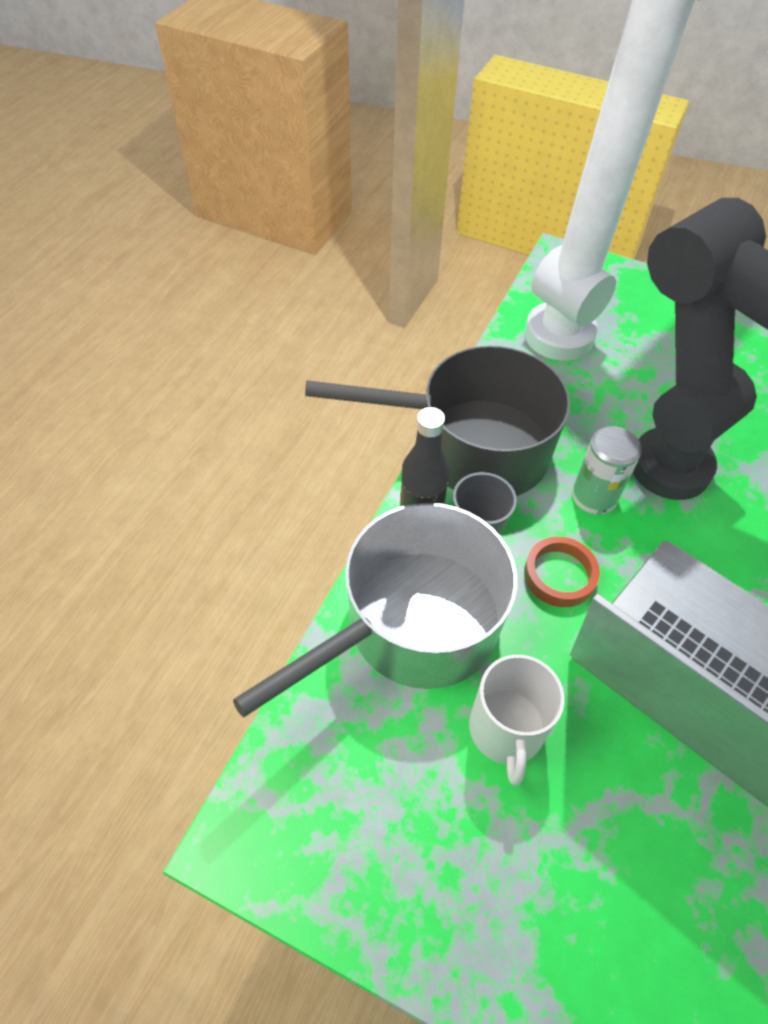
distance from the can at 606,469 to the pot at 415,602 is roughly 0.306 m
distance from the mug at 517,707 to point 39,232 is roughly 2.414 m
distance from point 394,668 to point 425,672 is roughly 0.039 m
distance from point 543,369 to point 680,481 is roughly 0.252 m
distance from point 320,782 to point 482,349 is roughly 0.637 m
